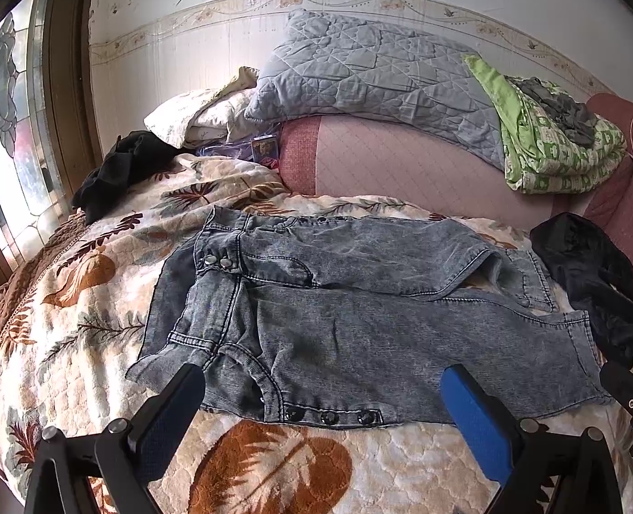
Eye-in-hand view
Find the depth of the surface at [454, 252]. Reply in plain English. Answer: The estimated depth of the surface at [454, 252] from the camera is 37.8 centimeters.
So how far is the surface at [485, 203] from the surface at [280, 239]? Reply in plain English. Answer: The segment joining the surface at [485, 203] and the surface at [280, 239] has a length of 50.0 centimeters.
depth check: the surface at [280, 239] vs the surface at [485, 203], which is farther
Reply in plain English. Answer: Between the surface at [280, 239] and the surface at [485, 203], the more distant from the lens is the surface at [485, 203].
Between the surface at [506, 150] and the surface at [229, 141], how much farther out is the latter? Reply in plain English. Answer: The depth gap between the surface at [506, 150] and the farther surface at [229, 141] is 14.5 centimeters.
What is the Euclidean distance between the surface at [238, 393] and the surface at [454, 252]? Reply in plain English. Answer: Between the surface at [238, 393] and the surface at [454, 252], the distance is 34.3 centimeters.
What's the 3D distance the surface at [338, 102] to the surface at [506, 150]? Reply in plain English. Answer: The direct distance between the surface at [338, 102] and the surface at [506, 150] works out to 37.7 centimeters.
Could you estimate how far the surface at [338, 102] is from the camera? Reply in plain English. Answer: The camera sees the surface at [338, 102] at a depth of 53.4 centimeters.
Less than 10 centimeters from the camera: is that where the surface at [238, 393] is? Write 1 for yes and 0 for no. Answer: 0
